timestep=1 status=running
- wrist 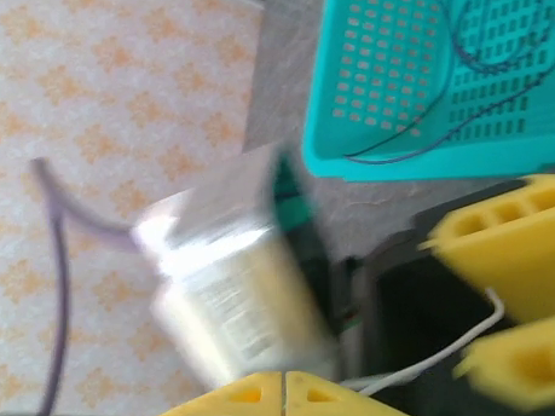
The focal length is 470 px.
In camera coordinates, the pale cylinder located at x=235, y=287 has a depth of 0.104 meters.
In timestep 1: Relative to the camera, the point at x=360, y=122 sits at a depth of 0.368 meters.
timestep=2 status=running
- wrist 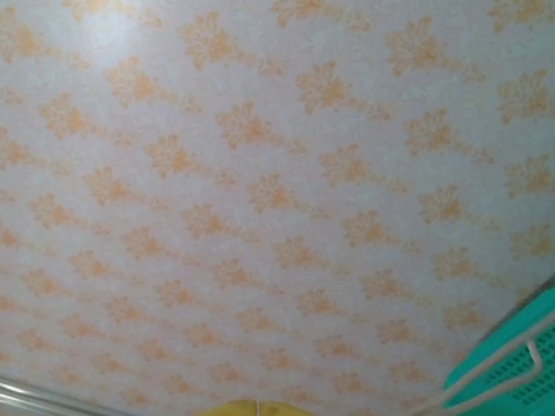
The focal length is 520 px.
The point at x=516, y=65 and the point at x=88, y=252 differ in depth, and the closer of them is the point at x=516, y=65.
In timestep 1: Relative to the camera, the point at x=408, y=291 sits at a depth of 0.146 meters.
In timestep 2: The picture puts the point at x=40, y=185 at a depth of 0.624 meters.
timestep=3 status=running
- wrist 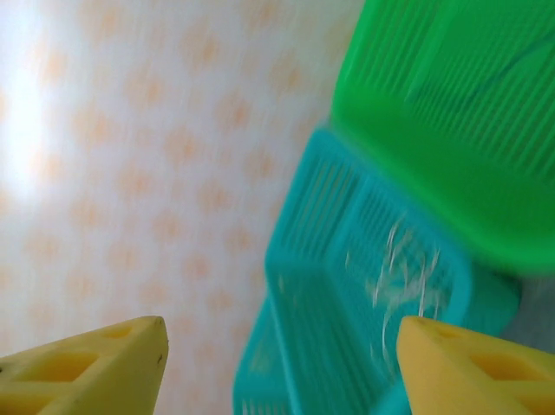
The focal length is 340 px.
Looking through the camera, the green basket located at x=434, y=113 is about 0.406 meters away.
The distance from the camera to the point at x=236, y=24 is 0.449 meters.
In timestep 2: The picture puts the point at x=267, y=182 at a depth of 0.598 meters.
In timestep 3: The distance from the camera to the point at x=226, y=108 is 0.495 meters.
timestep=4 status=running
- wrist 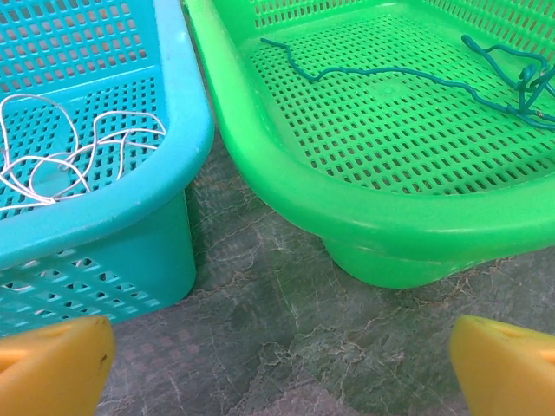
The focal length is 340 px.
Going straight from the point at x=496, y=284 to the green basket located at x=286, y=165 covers 0.131 meters.
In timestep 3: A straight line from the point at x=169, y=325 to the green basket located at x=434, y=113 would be 0.584 meters long.
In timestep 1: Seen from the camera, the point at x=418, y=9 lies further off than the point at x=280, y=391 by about 0.303 meters.
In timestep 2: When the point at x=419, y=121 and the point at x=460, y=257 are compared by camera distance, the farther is the point at x=460, y=257.
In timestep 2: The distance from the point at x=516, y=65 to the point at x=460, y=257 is 0.241 meters.
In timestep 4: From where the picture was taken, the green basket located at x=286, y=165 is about 0.087 meters away.
